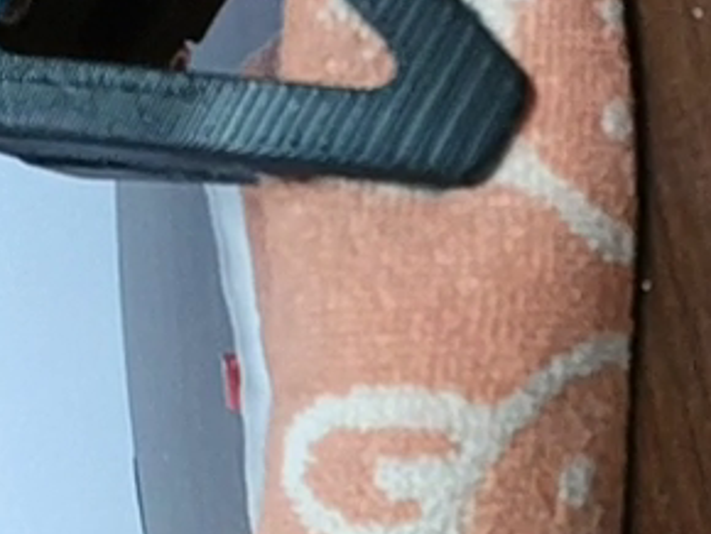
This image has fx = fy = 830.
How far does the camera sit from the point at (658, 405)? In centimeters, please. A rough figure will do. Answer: 10 centimeters.
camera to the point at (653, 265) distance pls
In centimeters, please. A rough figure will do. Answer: 10 centimeters.
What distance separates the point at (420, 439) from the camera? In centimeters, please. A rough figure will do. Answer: 9 centimeters.
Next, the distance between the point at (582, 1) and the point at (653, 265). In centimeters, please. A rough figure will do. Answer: 4 centimeters.
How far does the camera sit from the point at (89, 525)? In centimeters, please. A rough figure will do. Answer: 54 centimeters.
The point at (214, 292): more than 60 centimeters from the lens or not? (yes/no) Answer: No.
